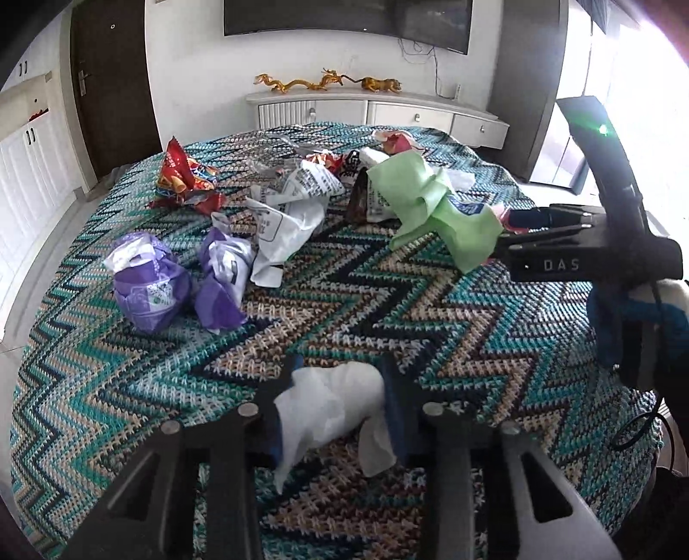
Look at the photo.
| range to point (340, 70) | 46 in. |
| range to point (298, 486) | 3 in. |
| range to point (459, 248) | 6 in. |
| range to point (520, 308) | 6 in. |
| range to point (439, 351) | 5 in. |
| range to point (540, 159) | 53 in. |
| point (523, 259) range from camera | 5 in. |
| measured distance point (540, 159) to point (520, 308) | 80 in. |
